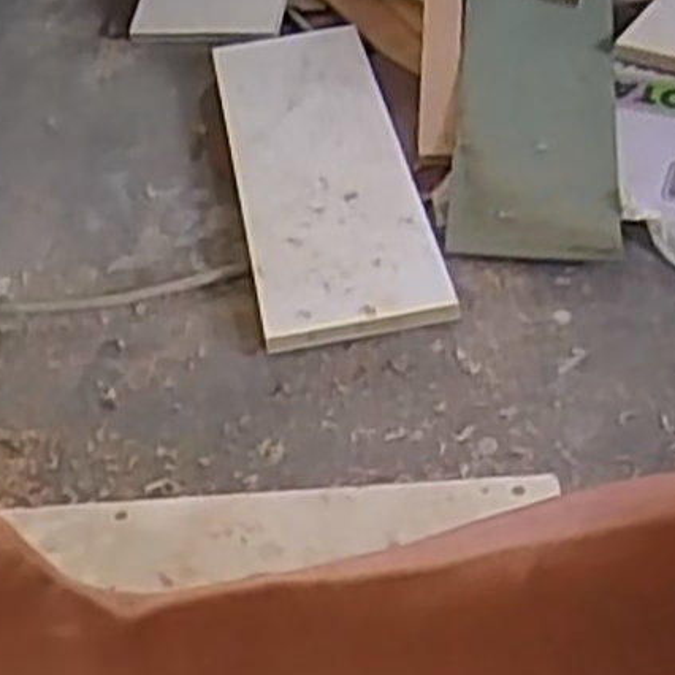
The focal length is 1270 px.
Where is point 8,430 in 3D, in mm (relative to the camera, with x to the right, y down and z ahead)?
(-271, 75, 1058)

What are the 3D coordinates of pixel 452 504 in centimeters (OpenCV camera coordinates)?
(6.1, 8.8, 69.1)

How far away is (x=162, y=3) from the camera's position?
57.59 inches

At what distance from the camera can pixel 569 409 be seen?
39.85 inches

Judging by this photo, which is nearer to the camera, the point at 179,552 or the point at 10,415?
the point at 179,552

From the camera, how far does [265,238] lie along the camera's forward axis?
3.786ft

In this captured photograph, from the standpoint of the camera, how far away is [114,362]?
1.098 m

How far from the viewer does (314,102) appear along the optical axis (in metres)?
1.303

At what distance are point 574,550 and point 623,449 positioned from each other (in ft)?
1.931

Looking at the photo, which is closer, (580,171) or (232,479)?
(232,479)

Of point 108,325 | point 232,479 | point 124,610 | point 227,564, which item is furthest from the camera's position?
point 108,325

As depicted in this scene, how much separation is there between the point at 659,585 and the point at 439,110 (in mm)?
896

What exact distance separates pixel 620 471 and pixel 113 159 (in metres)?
0.618

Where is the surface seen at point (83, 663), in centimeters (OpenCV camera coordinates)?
(-7.4, 9.4, 38.2)

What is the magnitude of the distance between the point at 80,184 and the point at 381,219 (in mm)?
330

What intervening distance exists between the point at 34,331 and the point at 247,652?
77.4 centimetres

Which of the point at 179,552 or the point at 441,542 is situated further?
the point at 179,552

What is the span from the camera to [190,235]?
121.6 centimetres

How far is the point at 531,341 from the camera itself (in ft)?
3.501

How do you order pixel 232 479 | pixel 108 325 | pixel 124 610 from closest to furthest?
1. pixel 124 610
2. pixel 232 479
3. pixel 108 325

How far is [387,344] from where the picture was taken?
1071 mm

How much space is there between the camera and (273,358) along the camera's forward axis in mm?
1075

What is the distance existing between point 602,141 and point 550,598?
86.2cm
